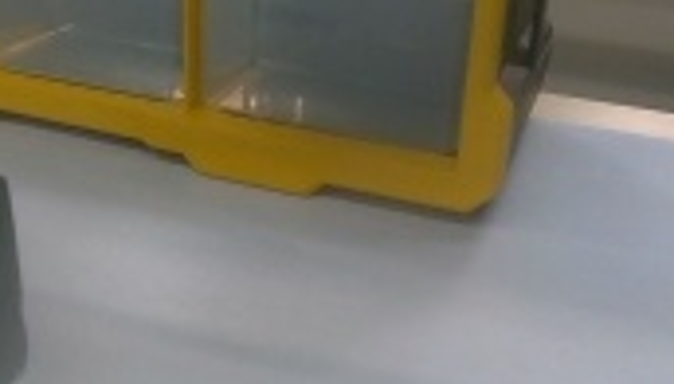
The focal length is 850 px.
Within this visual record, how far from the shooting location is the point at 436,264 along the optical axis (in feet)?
1.017

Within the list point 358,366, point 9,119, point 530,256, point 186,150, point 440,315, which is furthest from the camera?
point 9,119

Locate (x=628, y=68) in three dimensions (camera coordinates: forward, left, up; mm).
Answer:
(1503, -522, 221)

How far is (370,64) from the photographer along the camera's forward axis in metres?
0.334

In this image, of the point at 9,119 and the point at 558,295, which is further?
the point at 9,119

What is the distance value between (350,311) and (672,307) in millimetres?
111

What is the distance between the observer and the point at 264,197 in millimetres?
350

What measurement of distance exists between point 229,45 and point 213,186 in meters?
0.059

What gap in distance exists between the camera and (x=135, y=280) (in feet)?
0.961

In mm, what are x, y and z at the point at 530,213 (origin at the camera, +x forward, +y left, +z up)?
(347, -79, -9)

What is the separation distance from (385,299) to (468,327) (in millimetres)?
30

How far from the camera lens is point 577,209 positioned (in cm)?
35.4

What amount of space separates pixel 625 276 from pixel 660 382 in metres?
0.058

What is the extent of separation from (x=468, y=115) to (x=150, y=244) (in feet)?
0.416

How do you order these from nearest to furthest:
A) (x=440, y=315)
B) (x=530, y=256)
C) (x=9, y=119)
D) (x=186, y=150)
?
(x=440, y=315), (x=530, y=256), (x=186, y=150), (x=9, y=119)

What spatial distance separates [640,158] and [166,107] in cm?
22.2

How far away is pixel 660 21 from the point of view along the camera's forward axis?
4.767ft

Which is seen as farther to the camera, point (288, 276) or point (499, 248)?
point (499, 248)

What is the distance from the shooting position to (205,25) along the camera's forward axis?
1.151ft

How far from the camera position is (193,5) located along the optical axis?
0.347 meters

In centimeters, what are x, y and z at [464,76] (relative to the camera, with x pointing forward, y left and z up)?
(32.1, -4.8, 4.4)

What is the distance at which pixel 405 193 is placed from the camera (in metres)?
0.337

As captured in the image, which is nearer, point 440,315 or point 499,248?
point 440,315
